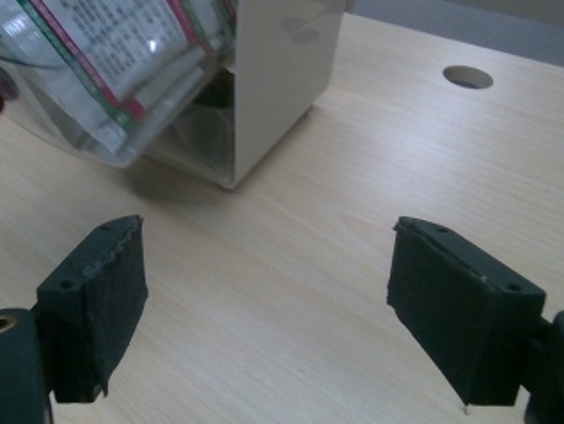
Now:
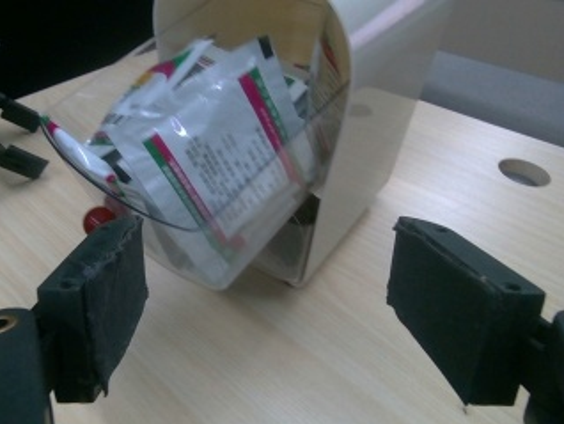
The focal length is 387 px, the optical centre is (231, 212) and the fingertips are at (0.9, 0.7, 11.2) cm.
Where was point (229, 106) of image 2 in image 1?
out of view
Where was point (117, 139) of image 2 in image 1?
out of view
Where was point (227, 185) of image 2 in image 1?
[110, 34]
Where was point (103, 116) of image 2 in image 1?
out of view
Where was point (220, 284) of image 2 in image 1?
[121, 160]
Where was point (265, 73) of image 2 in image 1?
out of view
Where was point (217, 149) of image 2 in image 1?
out of view
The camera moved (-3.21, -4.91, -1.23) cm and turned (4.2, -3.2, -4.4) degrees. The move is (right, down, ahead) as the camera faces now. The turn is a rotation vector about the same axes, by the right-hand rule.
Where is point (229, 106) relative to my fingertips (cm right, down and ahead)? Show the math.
Match in image 1: out of view, so can't triangulate
Depth: about 16.5 cm
Right of the camera = (x - centre x) * depth / focal length = (229 - 231) * 16.5 / 387 = -0.1 cm
Down from the camera = (y - centre y) * depth / focal length = (106 - 212) * 16.5 / 387 = -4.5 cm
Offset = (right, down, depth) - fingertips = (-0.1, -4.5, 16.5) - (0.9, 0.7, 11.2) = (-1.0, -5.2, 5.3) cm
Would closing now pinch that exact spot? no
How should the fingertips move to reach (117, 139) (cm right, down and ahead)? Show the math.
Match in image 1: out of view, so can't triangulate
Depth: about 14.9 cm
Right of the camera = (x - centre x) * depth / focal length = (117 - 231) * 14.9 / 387 = -4.4 cm
Down from the camera = (y - centre y) * depth / focal length = (139 - 212) * 14.9 / 387 = -2.8 cm
Offset = (right, down, depth) - fingertips = (-4.4, -2.8, 14.9) - (0.9, 0.7, 11.2) = (-5.3, -3.5, 3.7) cm
Would closing now pinch that exact spot? no
